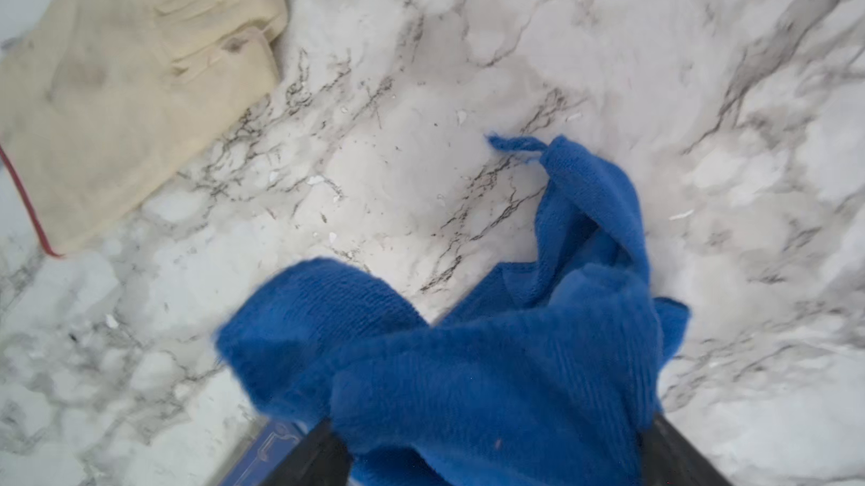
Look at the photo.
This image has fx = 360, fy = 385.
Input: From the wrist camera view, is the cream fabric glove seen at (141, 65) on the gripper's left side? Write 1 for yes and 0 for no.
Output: 1
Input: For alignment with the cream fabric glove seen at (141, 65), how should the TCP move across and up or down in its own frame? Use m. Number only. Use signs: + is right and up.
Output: [-0.205, 0.074]
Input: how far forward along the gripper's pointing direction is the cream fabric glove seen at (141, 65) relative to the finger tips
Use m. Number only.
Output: 0.169
